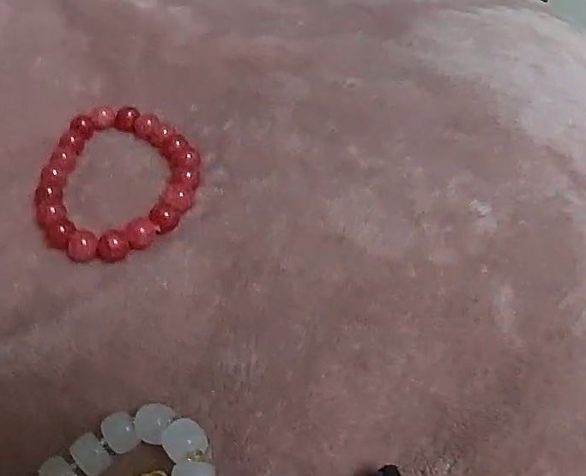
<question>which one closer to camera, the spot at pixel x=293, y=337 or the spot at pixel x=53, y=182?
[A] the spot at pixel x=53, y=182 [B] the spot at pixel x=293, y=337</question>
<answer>[B] the spot at pixel x=293, y=337</answer>
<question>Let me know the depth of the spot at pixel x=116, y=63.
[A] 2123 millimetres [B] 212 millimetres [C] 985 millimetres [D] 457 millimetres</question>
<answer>[B] 212 millimetres</answer>
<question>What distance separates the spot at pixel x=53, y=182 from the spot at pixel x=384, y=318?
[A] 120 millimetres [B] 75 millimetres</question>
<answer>[A] 120 millimetres</answer>
